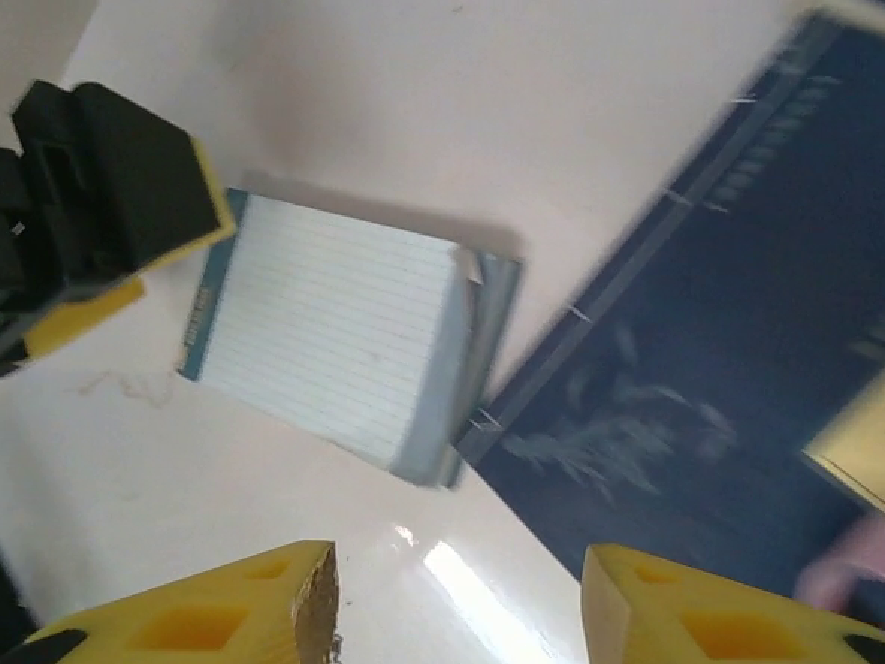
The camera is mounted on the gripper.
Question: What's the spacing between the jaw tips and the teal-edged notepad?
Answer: 16.0 centimetres

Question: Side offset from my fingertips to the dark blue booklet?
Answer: 8.2 centimetres to the right

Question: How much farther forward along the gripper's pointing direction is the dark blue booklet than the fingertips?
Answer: 9.1 centimetres

